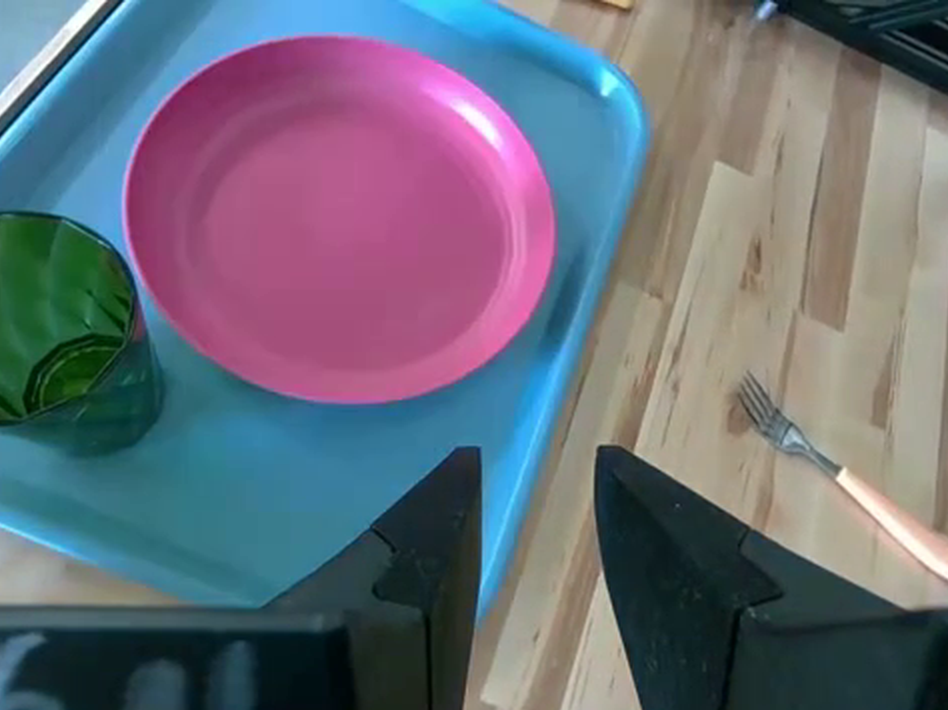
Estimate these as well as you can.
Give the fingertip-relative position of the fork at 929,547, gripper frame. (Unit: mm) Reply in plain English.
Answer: Shift 290 mm to the right, 209 mm down and 272 mm forward.
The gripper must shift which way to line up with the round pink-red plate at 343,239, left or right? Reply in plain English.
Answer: The round pink-red plate at 343,239? left.
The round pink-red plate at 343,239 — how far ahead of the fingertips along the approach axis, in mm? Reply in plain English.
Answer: About 312 mm along the axis.
